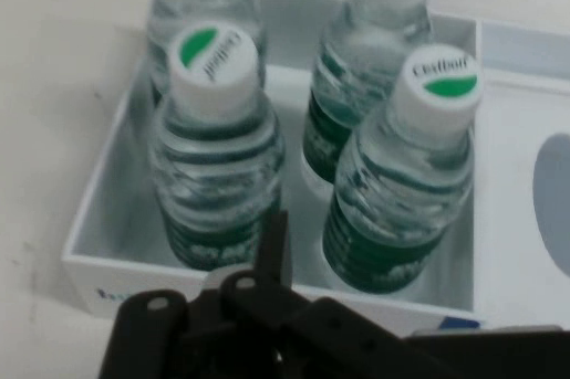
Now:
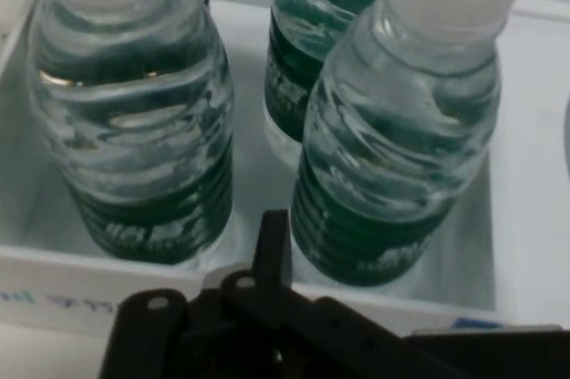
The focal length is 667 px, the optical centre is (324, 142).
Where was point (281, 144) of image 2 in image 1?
[314, 182]
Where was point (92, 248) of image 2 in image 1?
[173, 260]
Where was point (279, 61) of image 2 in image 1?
[316, 124]
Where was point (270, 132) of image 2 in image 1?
[306, 172]
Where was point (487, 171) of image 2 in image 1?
[471, 209]
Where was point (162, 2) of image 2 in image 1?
[246, 105]
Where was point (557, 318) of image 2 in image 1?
[520, 320]
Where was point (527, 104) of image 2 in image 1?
[505, 156]
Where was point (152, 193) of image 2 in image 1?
[228, 225]
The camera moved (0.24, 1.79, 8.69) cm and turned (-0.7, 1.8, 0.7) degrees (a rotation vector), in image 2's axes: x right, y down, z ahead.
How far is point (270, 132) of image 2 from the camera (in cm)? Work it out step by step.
Same point in image 1: (306, 172)
Lens distortion: small
Corrected for the turn = (306, 172) rotated by (0.7, -1.8, -0.7) degrees = (285, 164)
Shift in y = 164 − 132 = 32 px
Pixels from centre = 164 − 142 = 22 px
Depth = (focal length × move down − pixels from centre × move ahead) ÷ shift = (667 × 1.79 − 22 × 8.69) ÷ 32 = (1193.93 − 191.18) ÷ 32 = 1002.75 ÷ 32 = 31.3 cm
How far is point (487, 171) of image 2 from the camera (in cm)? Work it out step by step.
Same point in image 1: (471, 209)
Lens distortion: small
Corrected for the turn = (471, 209) rotated by (0.7, -1.8, -0.7) degrees = (450, 199)
Shift in x = 450 − 487 = -37 px
Pixels from centre = 450 − 324 = 126 px
Depth = (focal length × move right − pixels from centre × move ahead) ÷ shift = (667 × 0.24 − 126 × 8.69) ÷ (-37) = (160.08 − 1094.94) ÷ (-37) = -934.86 ÷ (-37) = 25.3 cm
